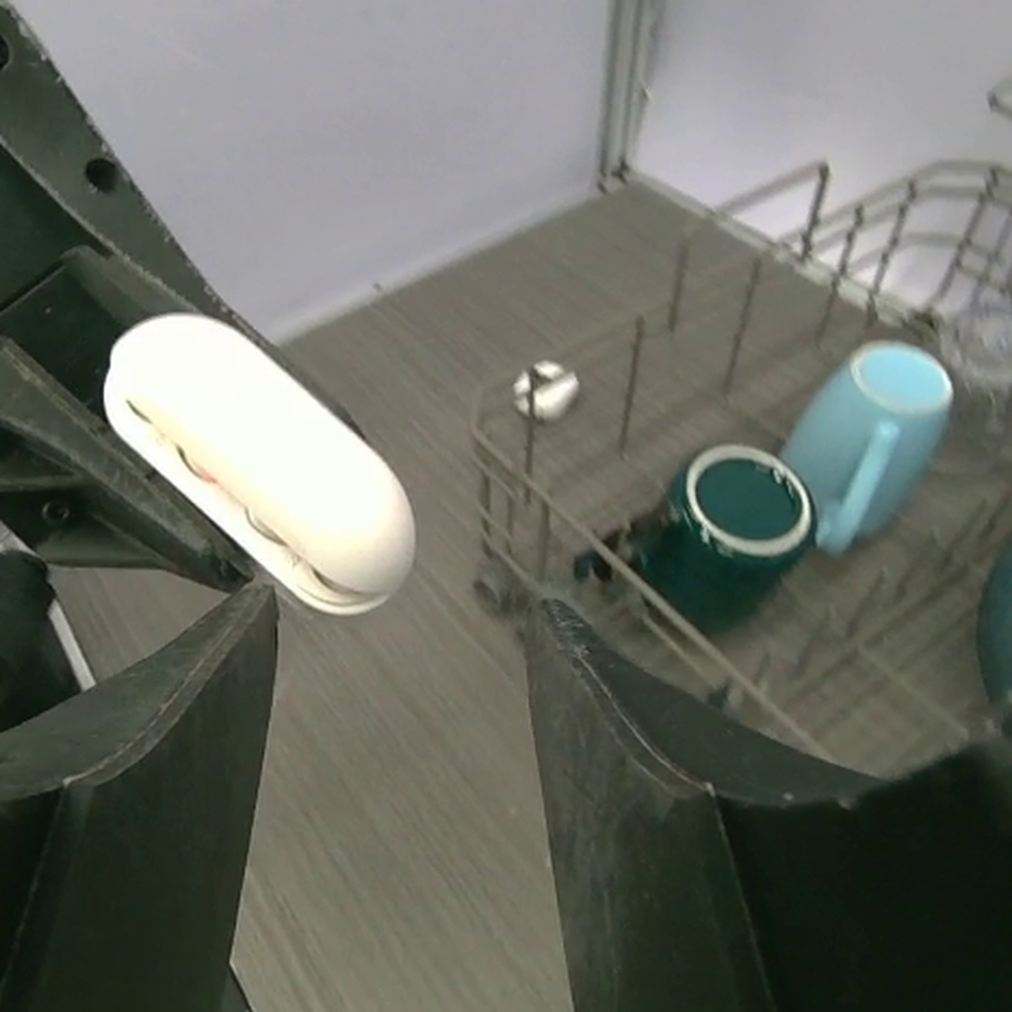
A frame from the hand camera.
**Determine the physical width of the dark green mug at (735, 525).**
10.1 cm

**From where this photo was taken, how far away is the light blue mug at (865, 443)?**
49.9 cm

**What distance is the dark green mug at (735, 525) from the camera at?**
45.9 cm

